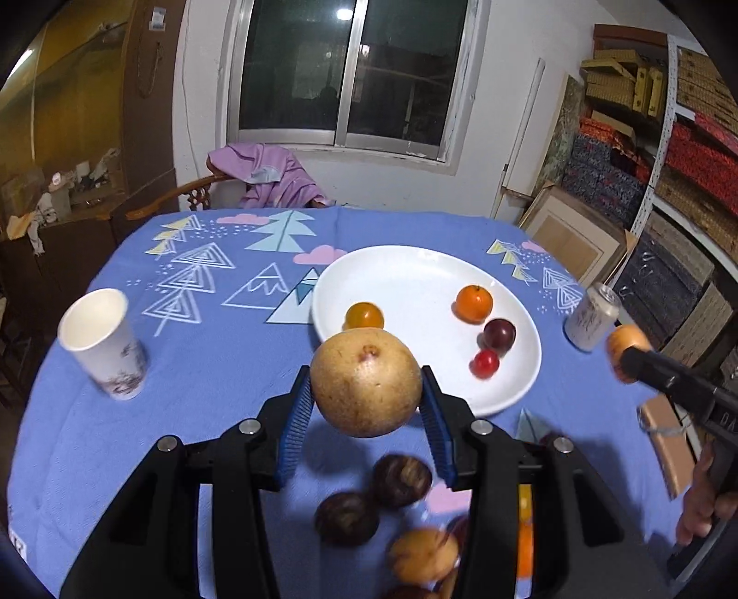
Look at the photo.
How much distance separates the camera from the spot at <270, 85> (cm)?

101.2 cm

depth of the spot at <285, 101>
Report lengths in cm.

108.6 cm

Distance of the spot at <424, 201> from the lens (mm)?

1385 mm

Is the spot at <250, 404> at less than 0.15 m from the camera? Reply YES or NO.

NO

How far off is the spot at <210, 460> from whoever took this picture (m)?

0.064 m

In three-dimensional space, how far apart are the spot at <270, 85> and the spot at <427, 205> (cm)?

102.6 cm

